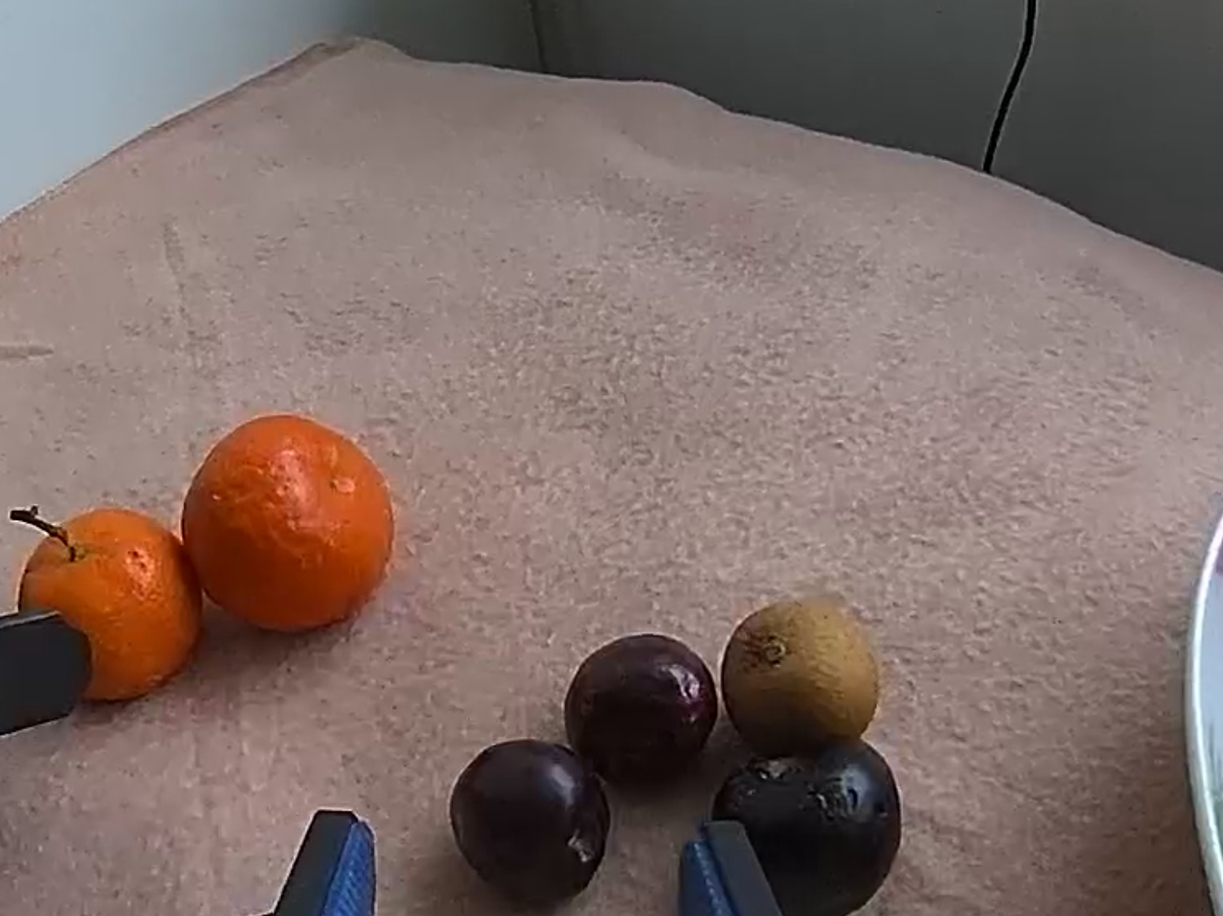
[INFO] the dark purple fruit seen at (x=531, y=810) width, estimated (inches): 0.9
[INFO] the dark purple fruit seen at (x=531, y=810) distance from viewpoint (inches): 5.6
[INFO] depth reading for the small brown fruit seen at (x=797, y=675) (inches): 5.7
